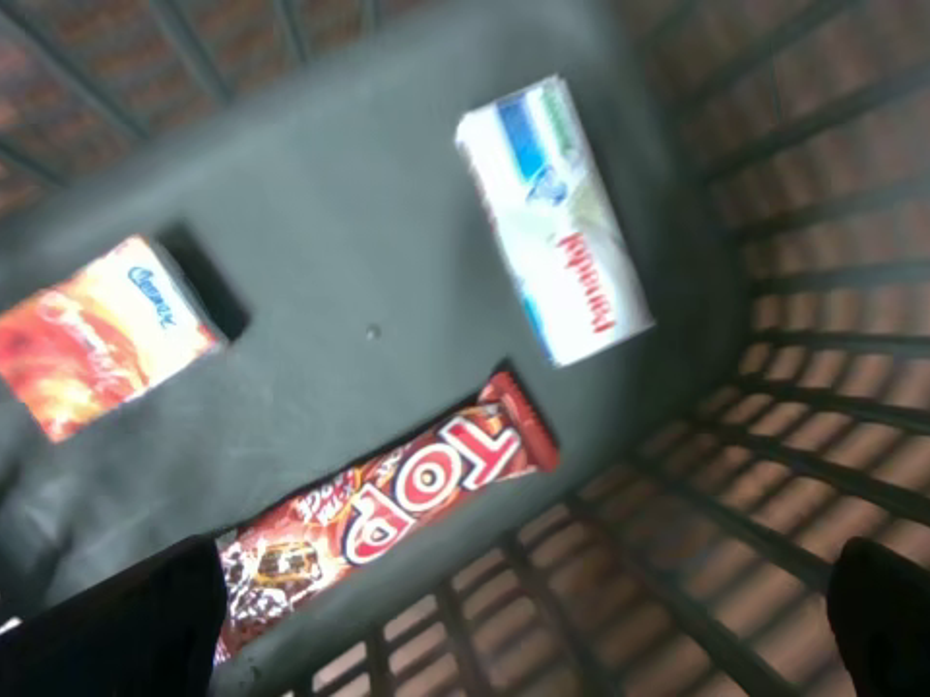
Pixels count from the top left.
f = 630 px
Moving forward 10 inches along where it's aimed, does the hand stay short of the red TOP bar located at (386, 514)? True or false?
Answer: False.
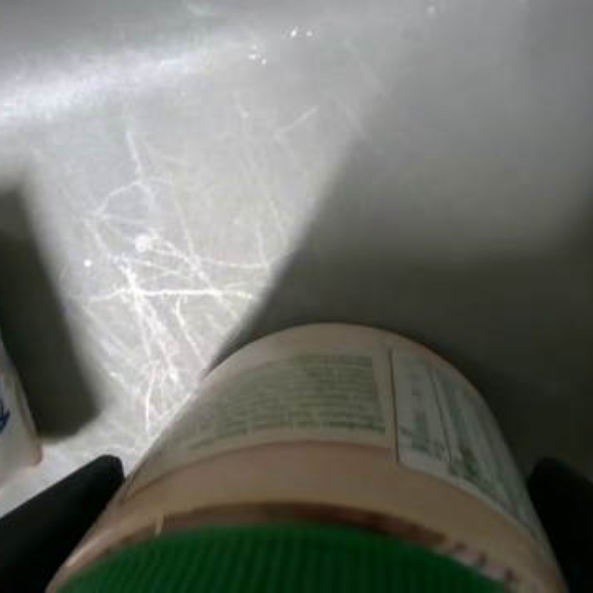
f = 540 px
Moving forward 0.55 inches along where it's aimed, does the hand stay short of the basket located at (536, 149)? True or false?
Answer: True.
